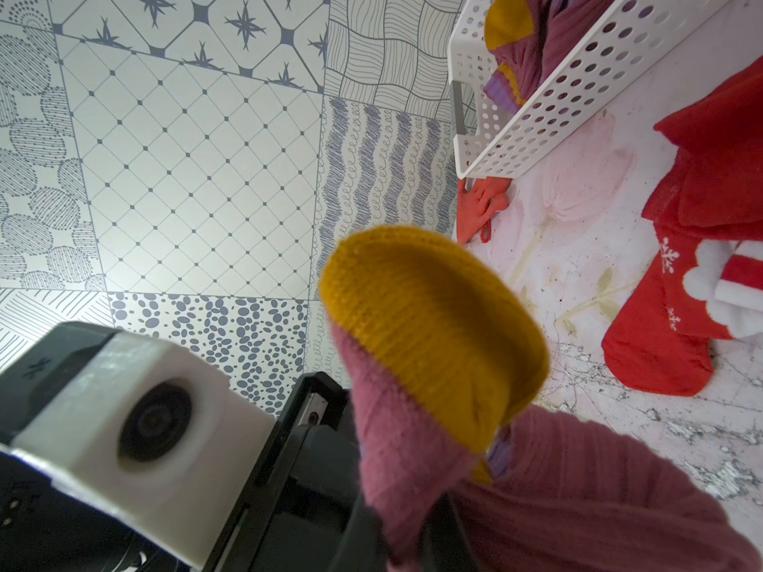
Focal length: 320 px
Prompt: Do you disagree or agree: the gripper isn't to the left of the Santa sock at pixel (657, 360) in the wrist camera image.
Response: disagree

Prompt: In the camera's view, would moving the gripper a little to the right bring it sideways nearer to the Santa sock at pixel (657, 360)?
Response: yes

